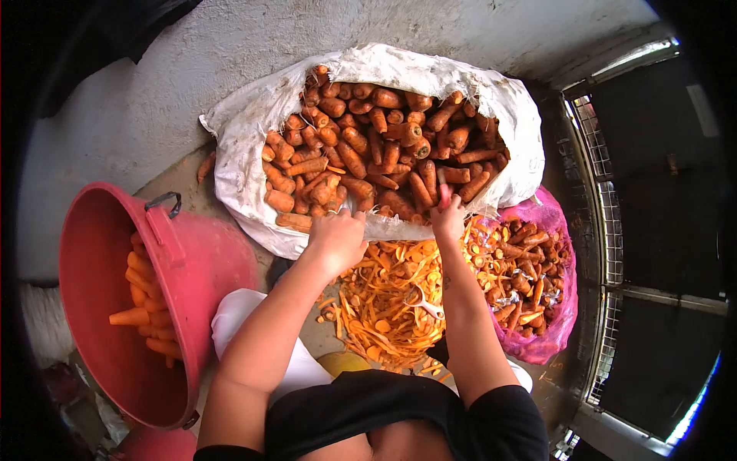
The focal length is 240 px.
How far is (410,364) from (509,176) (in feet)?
2.45

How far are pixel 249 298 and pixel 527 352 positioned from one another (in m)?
1.00

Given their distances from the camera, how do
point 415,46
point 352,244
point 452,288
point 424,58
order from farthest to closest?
point 415,46
point 424,58
point 452,288
point 352,244

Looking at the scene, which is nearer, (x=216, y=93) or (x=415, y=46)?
(x=216, y=93)

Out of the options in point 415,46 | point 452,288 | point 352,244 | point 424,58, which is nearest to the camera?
point 352,244

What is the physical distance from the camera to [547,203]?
73.2 centimetres

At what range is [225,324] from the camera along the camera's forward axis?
0.26m

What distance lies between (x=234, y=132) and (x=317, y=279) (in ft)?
1.71

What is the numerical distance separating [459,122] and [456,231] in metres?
0.34

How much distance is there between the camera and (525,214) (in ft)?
2.40

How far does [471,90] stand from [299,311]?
63.9 centimetres

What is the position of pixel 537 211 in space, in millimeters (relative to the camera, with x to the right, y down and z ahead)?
(605, -115, 733)

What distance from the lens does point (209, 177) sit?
0.65 m

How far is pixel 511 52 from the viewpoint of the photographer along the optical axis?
2.256ft

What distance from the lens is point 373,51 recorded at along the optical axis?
460 millimetres

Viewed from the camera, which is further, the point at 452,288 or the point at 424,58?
the point at 424,58

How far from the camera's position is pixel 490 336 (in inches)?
11.93

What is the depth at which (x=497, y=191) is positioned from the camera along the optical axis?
61.1 cm

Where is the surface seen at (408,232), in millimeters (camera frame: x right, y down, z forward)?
(85, -25, 649)

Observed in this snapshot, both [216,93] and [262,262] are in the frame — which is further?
[262,262]

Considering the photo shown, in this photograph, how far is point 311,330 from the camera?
75.7cm

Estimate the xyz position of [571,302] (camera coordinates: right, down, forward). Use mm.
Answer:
(851, 264, 742)

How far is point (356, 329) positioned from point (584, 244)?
1.51m
